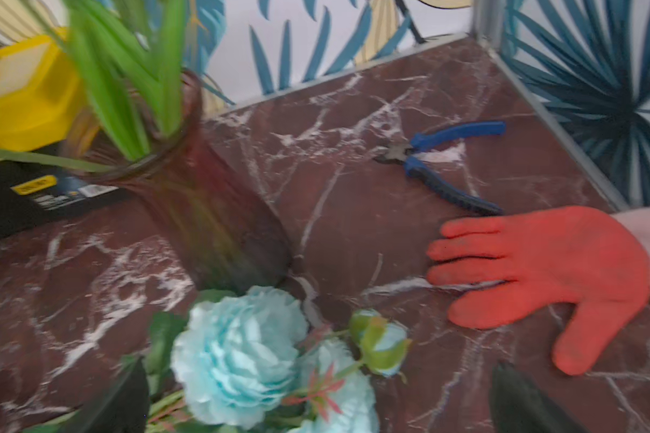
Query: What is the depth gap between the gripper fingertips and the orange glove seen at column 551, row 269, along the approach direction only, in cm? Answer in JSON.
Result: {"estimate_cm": 18.9}
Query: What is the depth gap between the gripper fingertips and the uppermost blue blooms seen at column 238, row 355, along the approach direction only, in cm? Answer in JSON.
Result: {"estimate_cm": 7.8}
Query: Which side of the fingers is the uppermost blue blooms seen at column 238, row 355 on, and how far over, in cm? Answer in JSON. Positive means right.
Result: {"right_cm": -4.5}
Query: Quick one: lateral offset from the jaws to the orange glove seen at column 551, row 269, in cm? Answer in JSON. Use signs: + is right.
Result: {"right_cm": 20.5}
